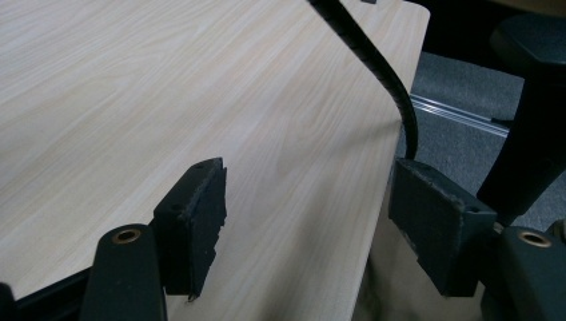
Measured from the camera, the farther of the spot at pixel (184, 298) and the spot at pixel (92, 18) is the spot at pixel (92, 18).
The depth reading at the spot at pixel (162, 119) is 226 millimetres.
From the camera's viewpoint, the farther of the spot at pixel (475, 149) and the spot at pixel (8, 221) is the spot at pixel (475, 149).
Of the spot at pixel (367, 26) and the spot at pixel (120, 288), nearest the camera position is the spot at pixel (120, 288).
